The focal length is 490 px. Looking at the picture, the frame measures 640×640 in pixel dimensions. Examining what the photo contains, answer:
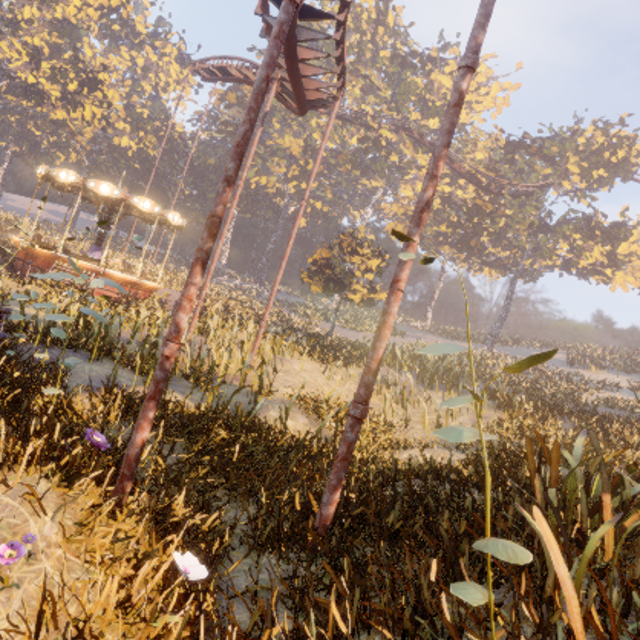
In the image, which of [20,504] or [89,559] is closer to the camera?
[20,504]

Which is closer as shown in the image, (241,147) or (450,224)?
(241,147)

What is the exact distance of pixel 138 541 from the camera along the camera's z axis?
477cm

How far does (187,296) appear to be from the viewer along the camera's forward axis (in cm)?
492

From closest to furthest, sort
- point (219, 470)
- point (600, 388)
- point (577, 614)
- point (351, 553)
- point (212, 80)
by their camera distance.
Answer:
point (577, 614) < point (351, 553) < point (219, 470) < point (212, 80) < point (600, 388)

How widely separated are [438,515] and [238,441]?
10.8 feet

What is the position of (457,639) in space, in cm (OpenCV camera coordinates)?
(72, 173, 305)

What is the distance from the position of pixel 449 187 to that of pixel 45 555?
54641 millimetres

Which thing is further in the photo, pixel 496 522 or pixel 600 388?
pixel 600 388

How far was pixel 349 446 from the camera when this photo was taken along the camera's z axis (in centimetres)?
541

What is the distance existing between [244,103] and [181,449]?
5521 cm

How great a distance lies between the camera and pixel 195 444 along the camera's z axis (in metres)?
7.45

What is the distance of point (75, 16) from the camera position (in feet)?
145

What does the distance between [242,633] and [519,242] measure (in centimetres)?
4105

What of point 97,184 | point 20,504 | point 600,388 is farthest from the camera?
point 600,388

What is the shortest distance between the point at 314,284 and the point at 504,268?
25016mm

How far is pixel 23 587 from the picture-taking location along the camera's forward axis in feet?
11.2

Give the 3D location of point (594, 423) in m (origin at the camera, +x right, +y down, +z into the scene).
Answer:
(8.66, 3.17, 17.72)

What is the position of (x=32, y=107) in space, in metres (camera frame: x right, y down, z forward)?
(-30.13, -22.21, 45.63)

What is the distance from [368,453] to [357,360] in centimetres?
1137

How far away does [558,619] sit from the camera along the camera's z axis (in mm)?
3137

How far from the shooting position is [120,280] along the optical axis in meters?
22.0

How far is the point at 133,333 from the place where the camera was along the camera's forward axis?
1247 cm
